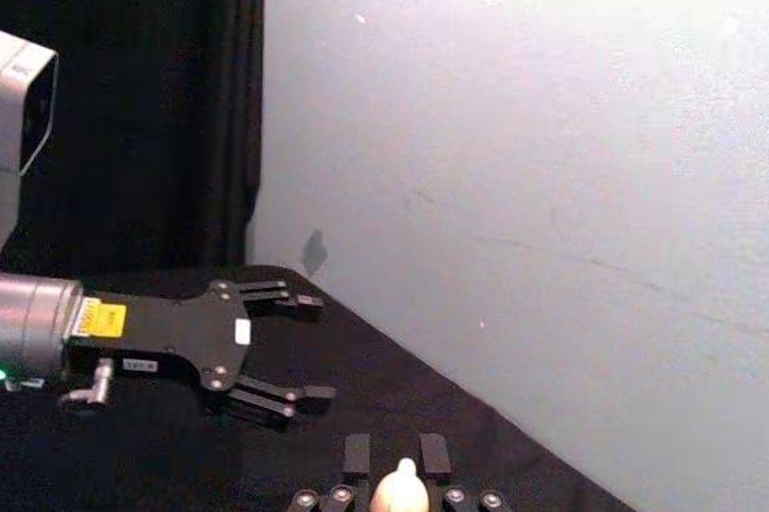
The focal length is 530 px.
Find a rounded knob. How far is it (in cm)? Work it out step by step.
Position in the image: (397, 503)
Edges: (369, 505), (429, 505)
Size in the image = 429 - 369 = 60 px
True size ≈ 1.6 cm
Depth = focal length · true size / size in the image = 530 · 1.6 / 60 = 14.1 cm
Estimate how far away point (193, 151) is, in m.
0.901
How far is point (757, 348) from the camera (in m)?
0.347
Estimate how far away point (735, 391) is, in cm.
36.0
